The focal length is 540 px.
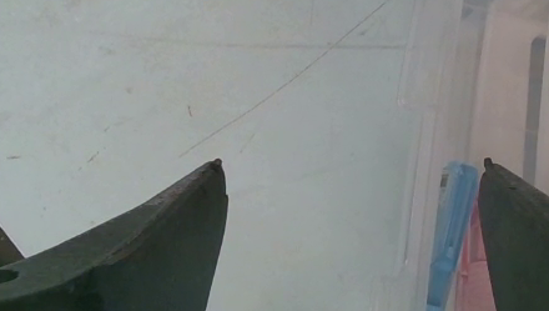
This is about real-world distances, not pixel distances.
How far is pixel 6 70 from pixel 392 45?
8.84 inches

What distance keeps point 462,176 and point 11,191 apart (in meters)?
0.236

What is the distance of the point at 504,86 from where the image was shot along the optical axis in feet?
0.875

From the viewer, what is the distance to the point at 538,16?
264 mm

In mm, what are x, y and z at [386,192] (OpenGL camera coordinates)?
(69, -23, -329)

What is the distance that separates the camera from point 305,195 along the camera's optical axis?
0.325m

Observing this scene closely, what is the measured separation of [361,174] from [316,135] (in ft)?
0.119

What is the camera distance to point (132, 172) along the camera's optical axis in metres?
0.319

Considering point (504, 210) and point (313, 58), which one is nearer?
point (504, 210)

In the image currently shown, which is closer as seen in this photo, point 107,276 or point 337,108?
point 107,276

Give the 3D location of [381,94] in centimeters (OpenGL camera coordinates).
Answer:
(6.8, 3.9, -33.5)

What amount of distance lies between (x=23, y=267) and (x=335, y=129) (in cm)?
25.6

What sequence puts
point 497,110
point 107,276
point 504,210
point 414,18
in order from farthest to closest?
point 414,18, point 497,110, point 504,210, point 107,276

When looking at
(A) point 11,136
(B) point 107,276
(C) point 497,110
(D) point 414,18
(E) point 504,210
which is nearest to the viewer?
(B) point 107,276

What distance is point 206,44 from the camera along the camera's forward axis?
329 mm

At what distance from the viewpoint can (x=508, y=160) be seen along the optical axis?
0.260 metres

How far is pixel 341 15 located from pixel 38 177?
0.650ft

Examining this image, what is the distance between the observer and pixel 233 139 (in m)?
0.325

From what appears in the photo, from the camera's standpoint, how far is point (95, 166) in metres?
0.318

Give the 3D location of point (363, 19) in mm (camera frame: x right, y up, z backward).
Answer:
(58, 88, -339)

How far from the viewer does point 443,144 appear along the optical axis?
25.3cm

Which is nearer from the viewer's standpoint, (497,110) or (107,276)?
(107,276)

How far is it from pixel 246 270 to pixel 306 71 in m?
0.123
